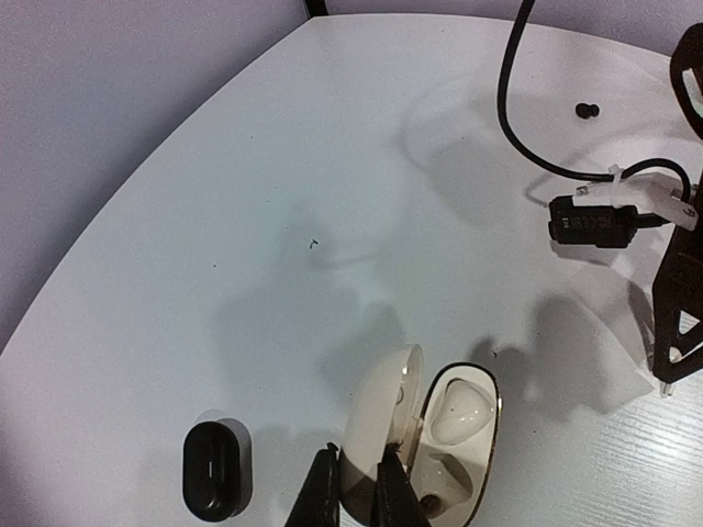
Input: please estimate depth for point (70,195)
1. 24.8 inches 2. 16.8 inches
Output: 2. 16.8 inches
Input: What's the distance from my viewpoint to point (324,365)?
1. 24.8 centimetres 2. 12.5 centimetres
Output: 1. 24.8 centimetres
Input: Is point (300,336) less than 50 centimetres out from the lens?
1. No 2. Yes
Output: 2. Yes
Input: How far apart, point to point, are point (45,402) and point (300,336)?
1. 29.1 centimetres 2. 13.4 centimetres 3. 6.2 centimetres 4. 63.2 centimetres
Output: 1. 29.1 centimetres
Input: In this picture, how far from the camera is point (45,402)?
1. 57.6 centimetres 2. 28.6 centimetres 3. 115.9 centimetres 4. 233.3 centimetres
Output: 2. 28.6 centimetres
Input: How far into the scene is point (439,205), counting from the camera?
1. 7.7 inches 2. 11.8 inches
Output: 2. 11.8 inches
